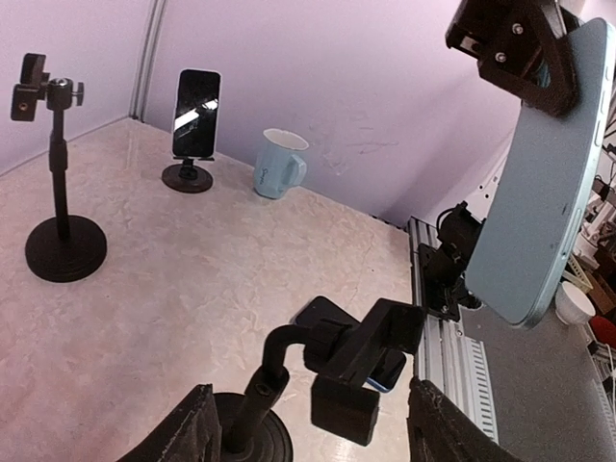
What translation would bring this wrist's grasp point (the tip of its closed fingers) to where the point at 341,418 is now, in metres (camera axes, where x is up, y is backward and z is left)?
(-0.013, -0.010, -0.010)

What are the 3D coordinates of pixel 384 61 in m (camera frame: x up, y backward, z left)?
(0.341, -0.613, -0.151)

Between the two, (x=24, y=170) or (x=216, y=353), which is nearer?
(x=216, y=353)

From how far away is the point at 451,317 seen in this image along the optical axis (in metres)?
0.505

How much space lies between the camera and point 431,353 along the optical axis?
437 mm

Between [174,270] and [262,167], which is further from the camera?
[262,167]

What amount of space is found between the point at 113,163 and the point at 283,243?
0.349m

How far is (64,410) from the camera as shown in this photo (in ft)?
0.716

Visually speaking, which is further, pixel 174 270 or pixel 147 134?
pixel 147 134

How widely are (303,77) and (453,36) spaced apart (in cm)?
53.9

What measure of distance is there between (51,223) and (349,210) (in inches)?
21.26

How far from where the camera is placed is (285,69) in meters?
0.663

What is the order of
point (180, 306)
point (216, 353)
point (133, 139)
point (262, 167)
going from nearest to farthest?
point (216, 353), point (180, 306), point (262, 167), point (133, 139)

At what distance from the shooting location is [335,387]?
0.346ft

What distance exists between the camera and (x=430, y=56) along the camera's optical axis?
586mm

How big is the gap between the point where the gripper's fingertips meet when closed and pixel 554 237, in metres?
0.104

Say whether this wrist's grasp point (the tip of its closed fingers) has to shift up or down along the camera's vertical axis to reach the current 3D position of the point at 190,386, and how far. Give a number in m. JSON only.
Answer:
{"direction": "down", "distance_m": 0.099}

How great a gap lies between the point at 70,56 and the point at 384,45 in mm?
613

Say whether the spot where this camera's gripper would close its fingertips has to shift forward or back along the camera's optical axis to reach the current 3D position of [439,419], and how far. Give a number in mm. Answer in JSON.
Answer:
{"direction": "back", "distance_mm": 25}

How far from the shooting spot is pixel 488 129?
24.80 inches

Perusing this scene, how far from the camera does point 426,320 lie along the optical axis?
1.616 ft

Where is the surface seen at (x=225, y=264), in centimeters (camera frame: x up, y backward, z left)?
(-4.4, -45.0, 11.3)

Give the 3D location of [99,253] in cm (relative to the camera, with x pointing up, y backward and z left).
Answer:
(-2.7, -36.5, 25.8)

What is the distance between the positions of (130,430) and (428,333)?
41.0 centimetres

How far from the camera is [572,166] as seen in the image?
102 millimetres

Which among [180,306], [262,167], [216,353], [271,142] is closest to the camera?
[216,353]

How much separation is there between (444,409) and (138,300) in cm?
36.0
